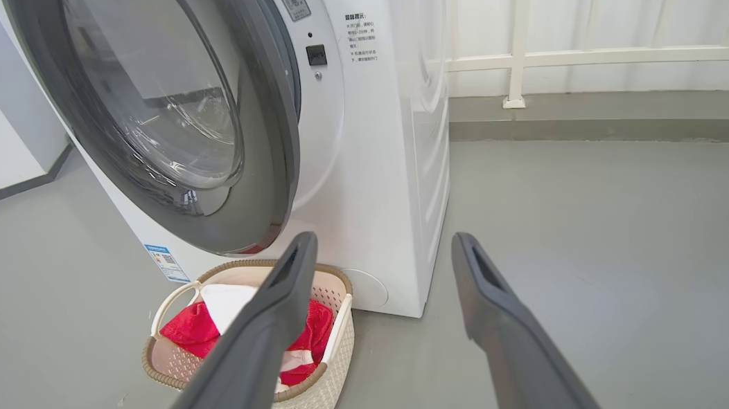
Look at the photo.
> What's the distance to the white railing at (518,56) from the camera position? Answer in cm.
112.8
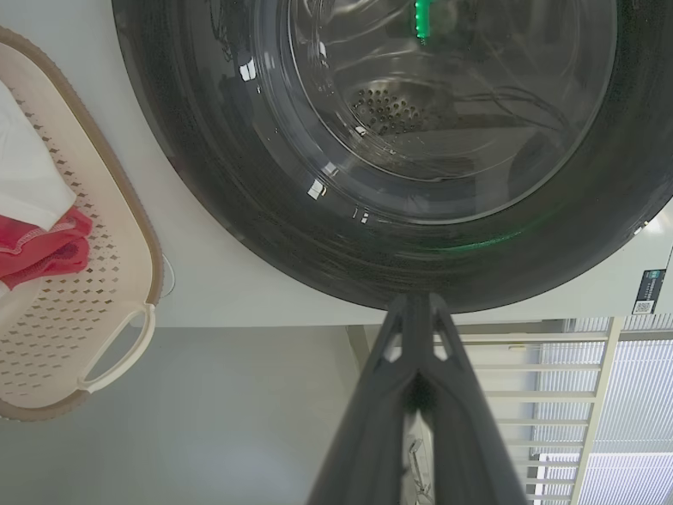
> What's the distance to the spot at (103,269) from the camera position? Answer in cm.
53.6
